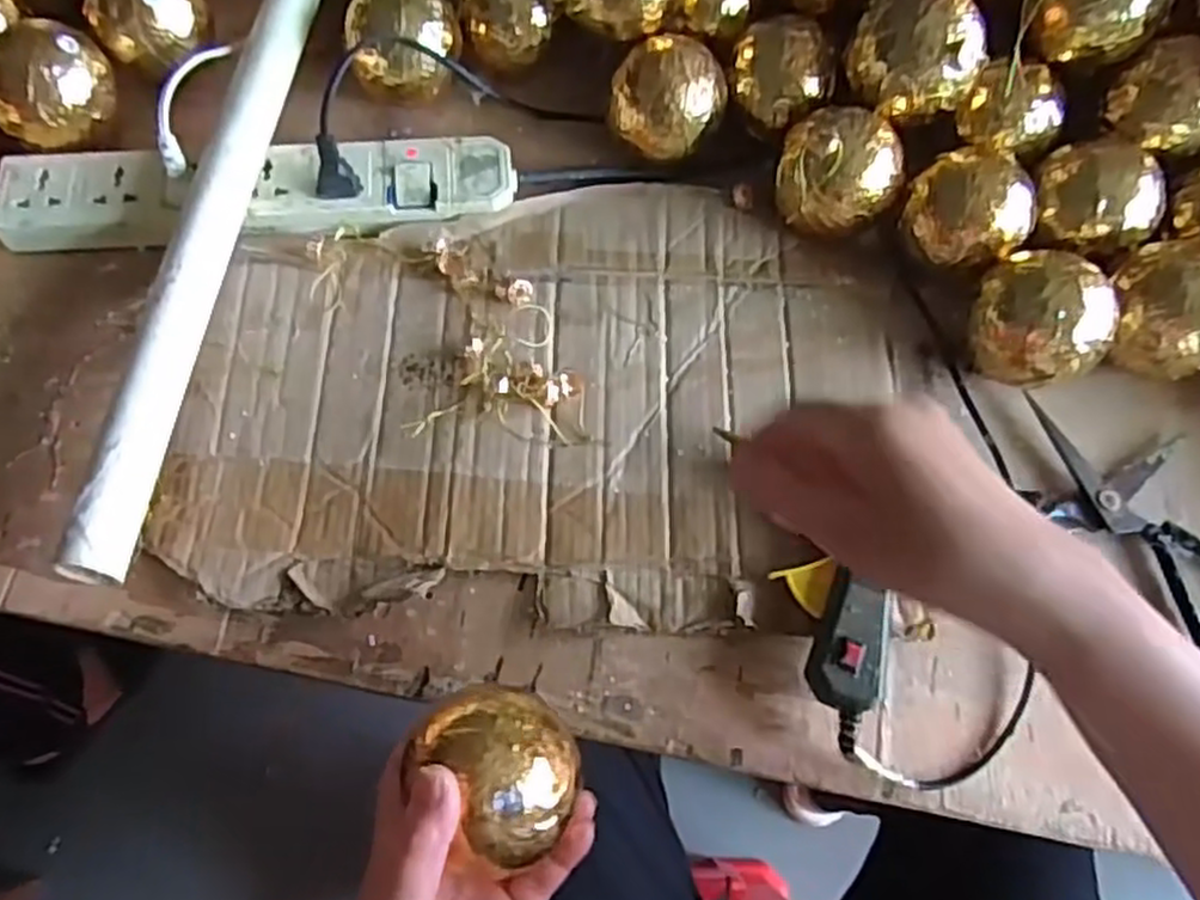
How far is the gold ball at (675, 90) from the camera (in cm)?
53.7
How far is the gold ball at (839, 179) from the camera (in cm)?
51.5
